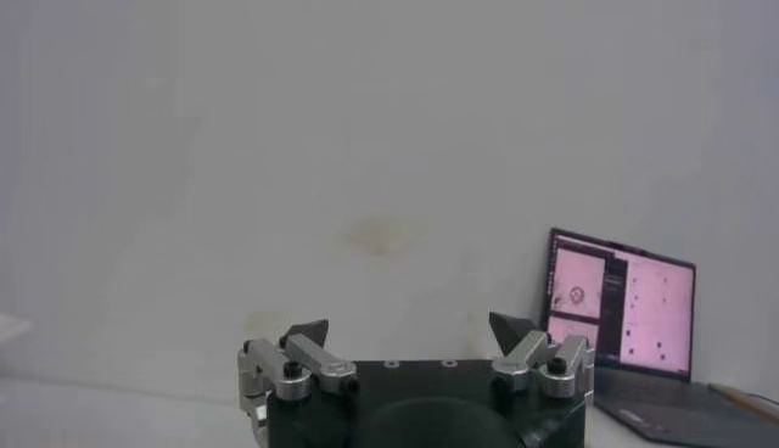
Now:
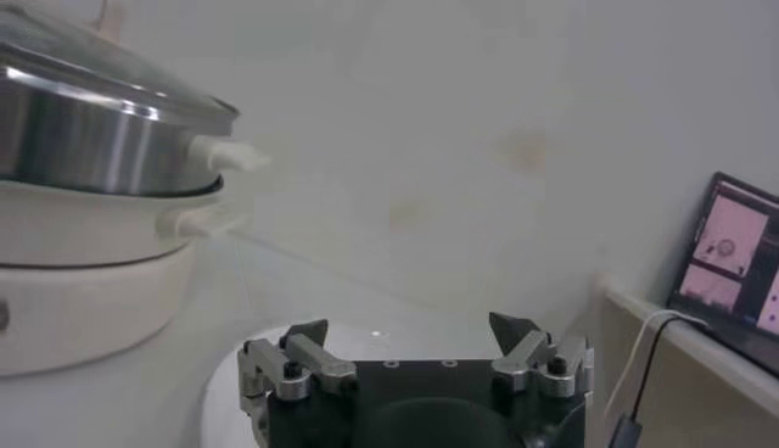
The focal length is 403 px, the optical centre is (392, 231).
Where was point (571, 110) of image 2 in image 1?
[409, 194]
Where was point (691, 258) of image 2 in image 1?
[550, 311]
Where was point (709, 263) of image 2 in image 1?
[565, 312]
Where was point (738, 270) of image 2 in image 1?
[592, 313]
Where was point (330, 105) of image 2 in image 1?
[164, 225]
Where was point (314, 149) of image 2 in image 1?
[153, 272]
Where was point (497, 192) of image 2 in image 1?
[354, 283]
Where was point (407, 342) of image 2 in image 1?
out of view
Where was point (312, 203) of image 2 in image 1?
[158, 330]
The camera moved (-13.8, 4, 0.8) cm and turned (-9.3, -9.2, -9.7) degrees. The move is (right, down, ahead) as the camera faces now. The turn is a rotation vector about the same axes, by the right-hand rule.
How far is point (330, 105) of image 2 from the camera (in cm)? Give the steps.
In image 1: (164, 225)
Lens distortion: small
Without the rotation = (164, 225) rotated by (9.3, 9.2, 9.7) degrees = (248, 130)
Parallax in x = 248 - 330 = -82 px
Pixels from centre = 248 - 392 = -144 px
Depth = (focal length · move right - pixels from centre · move ahead) / parallax = (403 · (-13.8) - (-144) · 0.8) / (-82) = (-5561.4 - (-115.2)) / (-82) = -5446.2 / (-82) = 66.4 cm
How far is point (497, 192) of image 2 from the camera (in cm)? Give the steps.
In image 1: (354, 283)
Lens distortion: small
Without the rotation = (354, 283) rotated by (9.3, 9.2, 9.7) degrees = (416, 216)
Parallax in x = 416 - 497 = -81 px
Pixels from centre = 416 - 392 = 24 px
Depth = (focal length · move right - pixels from centre · move ahead) / parallax = (403 · (-13.8) - 24 · 0.8) / (-81) = (-5561.4 - 19.2) / (-81) = -5580.6 / (-81) = 68.9 cm
